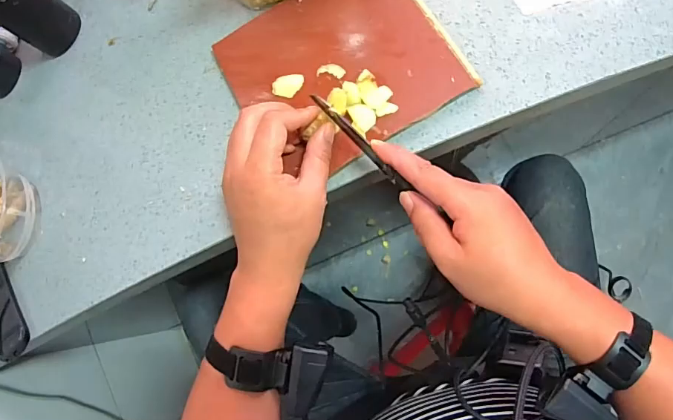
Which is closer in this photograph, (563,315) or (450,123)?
(563,315)

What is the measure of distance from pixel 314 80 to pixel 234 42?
99 mm

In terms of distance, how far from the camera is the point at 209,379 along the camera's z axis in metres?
0.363

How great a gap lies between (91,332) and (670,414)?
39.90 inches

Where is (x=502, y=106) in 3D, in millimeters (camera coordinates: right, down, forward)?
(151, -99, 396)

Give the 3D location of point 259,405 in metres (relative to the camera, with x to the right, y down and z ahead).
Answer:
(-0.069, 0.166, 0.363)

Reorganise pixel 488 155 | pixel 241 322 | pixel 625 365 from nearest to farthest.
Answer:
1. pixel 625 365
2. pixel 241 322
3. pixel 488 155

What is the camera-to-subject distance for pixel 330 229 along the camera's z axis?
1.175 m

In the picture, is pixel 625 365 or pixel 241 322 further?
pixel 241 322

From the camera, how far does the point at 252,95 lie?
0.425 meters

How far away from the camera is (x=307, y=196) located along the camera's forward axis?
1.180 feet

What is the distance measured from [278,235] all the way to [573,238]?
0.421 metres

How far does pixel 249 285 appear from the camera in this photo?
14.42 inches

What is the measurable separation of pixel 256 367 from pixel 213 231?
13.8 centimetres

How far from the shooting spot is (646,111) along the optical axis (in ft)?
3.627

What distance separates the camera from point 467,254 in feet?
1.004

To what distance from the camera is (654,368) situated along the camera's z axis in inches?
10.22

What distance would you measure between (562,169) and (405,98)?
0.340m

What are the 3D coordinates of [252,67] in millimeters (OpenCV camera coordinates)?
(-82, -139, 426)

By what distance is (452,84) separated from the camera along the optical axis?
394 millimetres

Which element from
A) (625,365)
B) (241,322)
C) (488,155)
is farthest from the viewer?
(488,155)

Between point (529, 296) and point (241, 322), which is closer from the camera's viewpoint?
point (529, 296)

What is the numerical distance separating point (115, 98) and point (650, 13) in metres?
0.607
